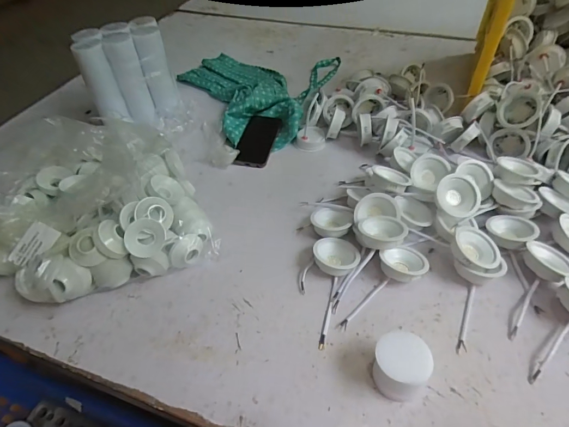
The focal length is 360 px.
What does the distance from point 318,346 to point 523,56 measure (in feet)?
2.43

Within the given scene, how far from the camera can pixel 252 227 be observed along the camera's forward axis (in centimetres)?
62.5

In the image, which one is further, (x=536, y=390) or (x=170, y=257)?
(x=170, y=257)

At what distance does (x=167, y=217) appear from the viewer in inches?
22.11

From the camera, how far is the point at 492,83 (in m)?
0.78

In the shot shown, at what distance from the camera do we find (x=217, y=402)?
1.444ft

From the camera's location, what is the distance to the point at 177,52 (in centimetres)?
106.7

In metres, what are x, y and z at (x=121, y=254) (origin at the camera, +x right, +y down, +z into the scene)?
(-0.240, 0.060, 0.528)

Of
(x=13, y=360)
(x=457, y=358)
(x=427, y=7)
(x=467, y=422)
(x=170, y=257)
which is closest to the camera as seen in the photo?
(x=467, y=422)

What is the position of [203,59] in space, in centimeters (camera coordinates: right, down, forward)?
(-23.8, -45.5, 105.4)

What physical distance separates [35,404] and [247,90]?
1118mm

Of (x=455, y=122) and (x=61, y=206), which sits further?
(x=455, y=122)

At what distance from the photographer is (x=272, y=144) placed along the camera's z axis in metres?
0.78

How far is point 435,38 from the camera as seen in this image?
111.6cm

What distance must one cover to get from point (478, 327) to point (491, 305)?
0.154ft

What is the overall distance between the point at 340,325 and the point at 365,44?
949mm

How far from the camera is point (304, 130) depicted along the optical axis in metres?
0.78

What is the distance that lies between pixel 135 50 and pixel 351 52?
641 millimetres

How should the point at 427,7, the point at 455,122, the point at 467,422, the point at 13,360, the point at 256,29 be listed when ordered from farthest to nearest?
1. the point at 427,7
2. the point at 256,29
3. the point at 13,360
4. the point at 455,122
5. the point at 467,422

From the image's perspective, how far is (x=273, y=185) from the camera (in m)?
0.70

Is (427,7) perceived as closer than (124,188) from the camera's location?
No

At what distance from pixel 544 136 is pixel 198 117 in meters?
0.72

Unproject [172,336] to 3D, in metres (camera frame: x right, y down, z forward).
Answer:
(-0.156, 0.172, 0.499)
